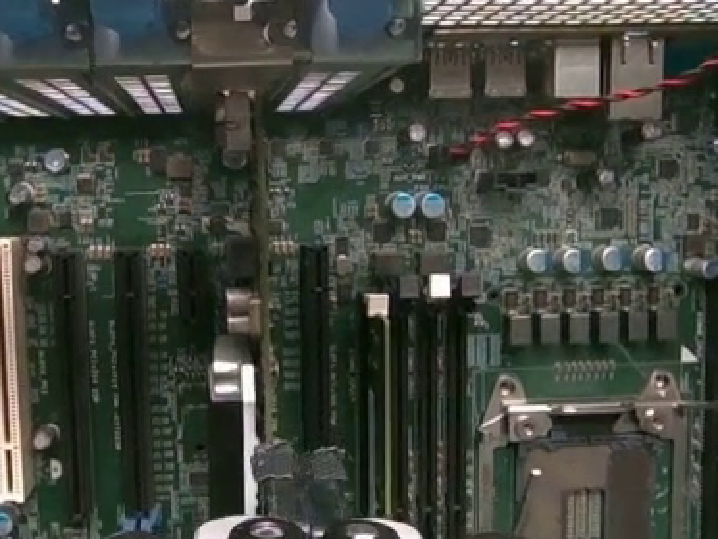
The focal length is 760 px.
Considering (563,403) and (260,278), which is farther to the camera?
(563,403)

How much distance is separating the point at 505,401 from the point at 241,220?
111mm

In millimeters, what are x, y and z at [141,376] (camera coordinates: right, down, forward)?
(-73, 36, 249)

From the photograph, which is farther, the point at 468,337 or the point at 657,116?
the point at 468,337

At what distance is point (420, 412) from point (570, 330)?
5.9 centimetres

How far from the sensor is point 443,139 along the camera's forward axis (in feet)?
0.85

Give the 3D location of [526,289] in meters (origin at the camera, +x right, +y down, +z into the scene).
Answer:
(0.057, 0.007, 0.272)

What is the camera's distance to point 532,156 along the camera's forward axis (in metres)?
0.27

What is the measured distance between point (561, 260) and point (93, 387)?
0.16 meters

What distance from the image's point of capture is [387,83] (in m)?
0.25

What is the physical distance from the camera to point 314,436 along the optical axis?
0.853ft

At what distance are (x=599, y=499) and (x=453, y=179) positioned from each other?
0.413 ft

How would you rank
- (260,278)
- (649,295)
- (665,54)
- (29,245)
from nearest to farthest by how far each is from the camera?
1. (260,278)
2. (29,245)
3. (665,54)
4. (649,295)

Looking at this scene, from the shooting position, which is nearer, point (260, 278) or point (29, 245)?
point (260, 278)

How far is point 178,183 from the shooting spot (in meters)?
0.25

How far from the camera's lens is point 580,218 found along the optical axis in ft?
0.90

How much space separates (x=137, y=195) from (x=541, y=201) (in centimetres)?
13.8

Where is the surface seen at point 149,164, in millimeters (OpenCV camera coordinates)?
(-69, -35, 243)

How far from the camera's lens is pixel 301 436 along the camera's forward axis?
0.26m

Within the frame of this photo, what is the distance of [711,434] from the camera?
0.29m

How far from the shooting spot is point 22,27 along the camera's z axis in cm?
12.5

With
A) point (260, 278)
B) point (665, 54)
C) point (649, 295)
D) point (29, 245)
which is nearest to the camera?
point (260, 278)

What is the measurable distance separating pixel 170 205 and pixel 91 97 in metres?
0.07
